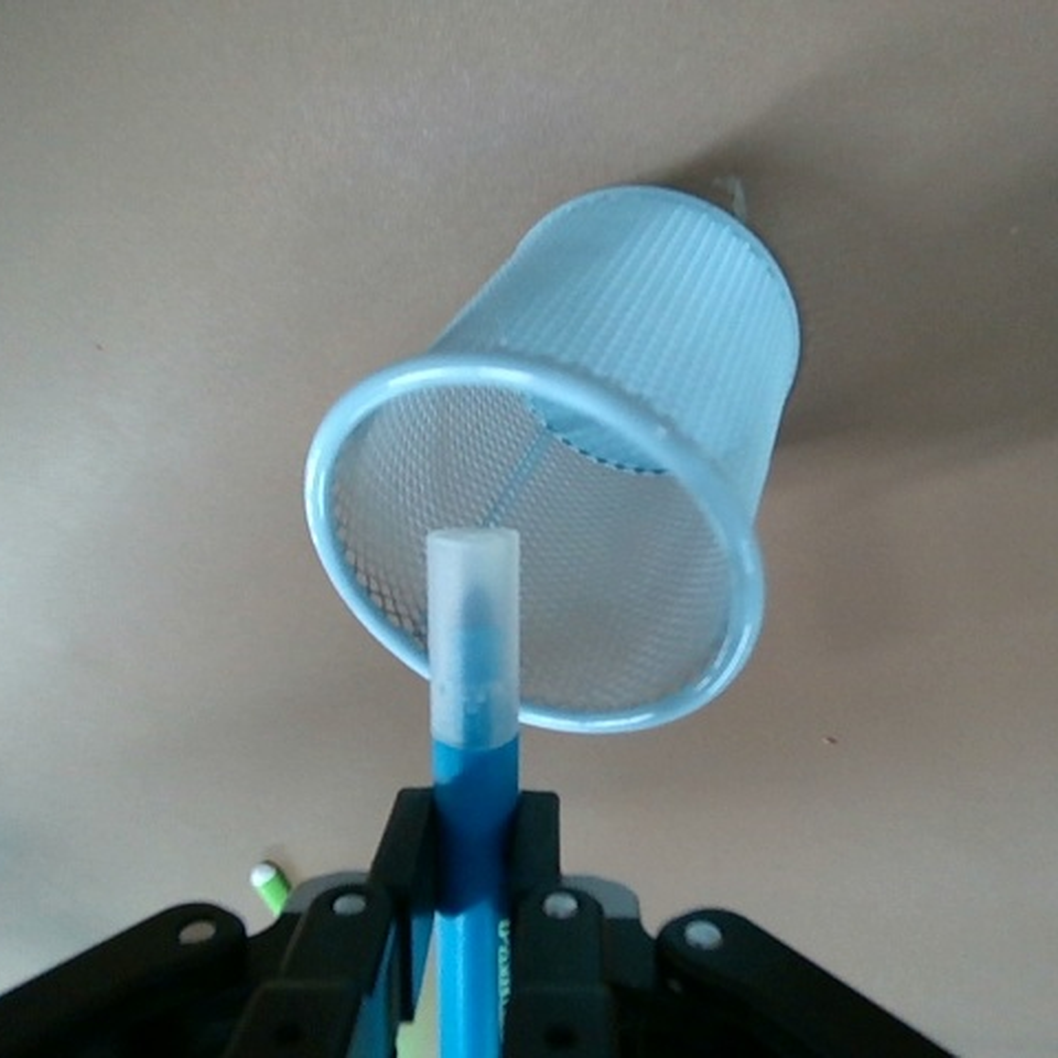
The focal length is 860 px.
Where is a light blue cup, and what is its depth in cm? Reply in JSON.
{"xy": [594, 408], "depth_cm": 13.0}
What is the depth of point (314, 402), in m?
0.285
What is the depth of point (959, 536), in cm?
23.1
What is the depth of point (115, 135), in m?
0.245
